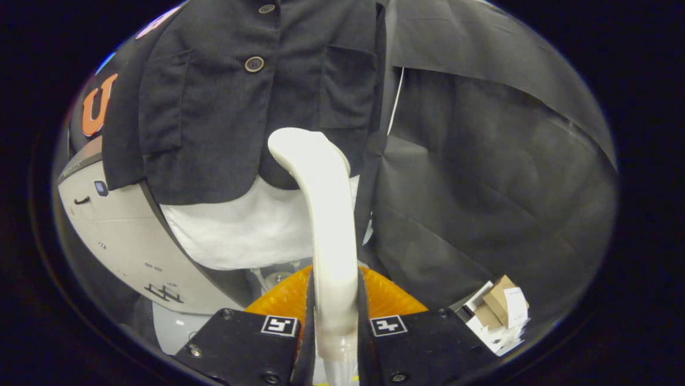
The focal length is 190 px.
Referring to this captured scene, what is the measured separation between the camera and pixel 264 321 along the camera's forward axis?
0.061 metres

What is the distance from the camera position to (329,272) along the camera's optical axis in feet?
0.365

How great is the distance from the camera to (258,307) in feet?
0.258

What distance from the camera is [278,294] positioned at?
95 mm

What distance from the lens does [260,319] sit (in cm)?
6.1

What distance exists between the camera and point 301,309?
0.083 metres

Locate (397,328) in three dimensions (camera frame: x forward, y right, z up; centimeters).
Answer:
(5.9, 2.4, -6.8)

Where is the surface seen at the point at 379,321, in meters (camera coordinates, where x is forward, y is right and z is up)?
(0.067, 0.017, -0.067)

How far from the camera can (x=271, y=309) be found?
0.079m

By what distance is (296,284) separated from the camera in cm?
11.0
